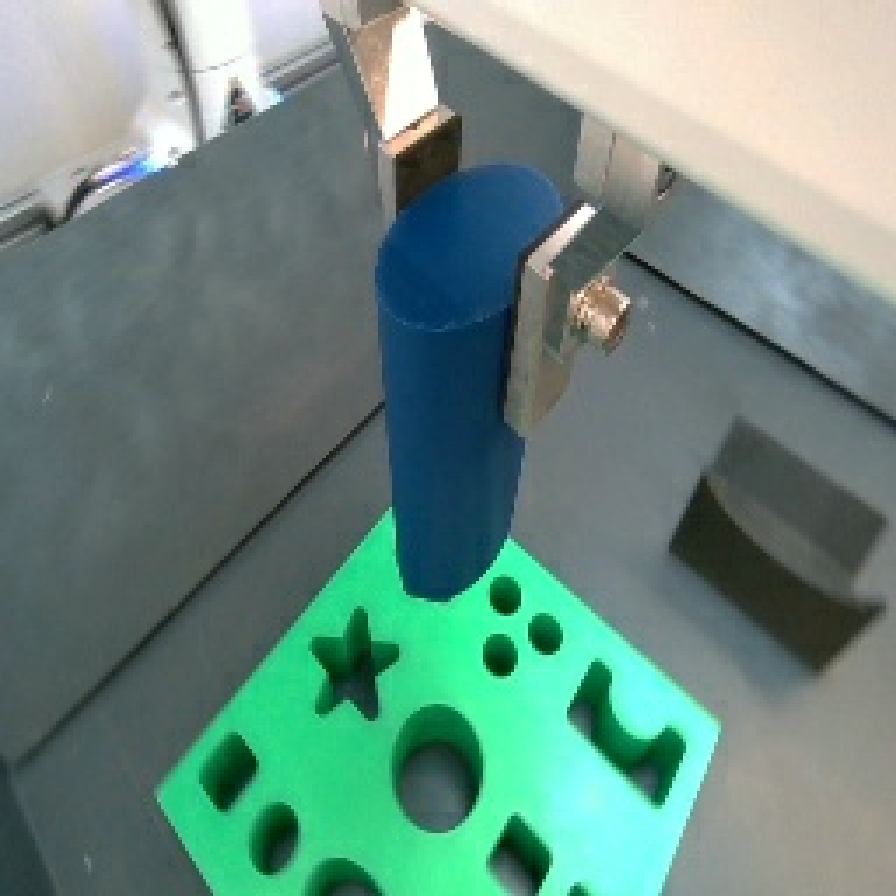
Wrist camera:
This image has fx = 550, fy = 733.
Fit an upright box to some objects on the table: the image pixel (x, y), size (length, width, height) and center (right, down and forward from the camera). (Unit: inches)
- black curved block: [764, 526], [4.6, 4.2, 2.5], [9.9, 1.8, 16.2] in

